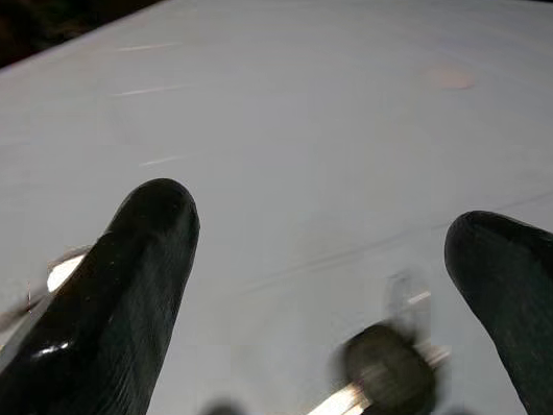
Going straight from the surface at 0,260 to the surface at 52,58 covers 0.287 meters.
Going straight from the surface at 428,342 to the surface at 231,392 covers 0.076 meters.
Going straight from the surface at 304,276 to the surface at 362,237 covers 0.039 meters.
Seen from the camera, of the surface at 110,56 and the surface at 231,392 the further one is the surface at 110,56.
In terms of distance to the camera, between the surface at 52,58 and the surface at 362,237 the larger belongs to the surface at 52,58.
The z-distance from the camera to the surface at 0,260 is 0.207 meters.
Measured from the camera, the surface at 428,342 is 0.161 meters away.
